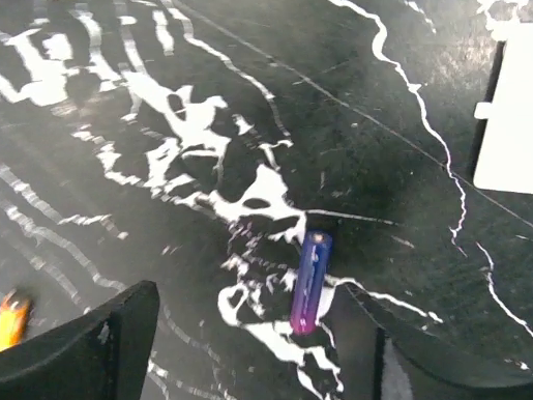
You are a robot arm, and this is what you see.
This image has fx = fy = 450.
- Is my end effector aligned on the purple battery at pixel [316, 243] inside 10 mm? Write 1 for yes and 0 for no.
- 0
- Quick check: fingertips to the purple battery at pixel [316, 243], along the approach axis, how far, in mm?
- 21 mm
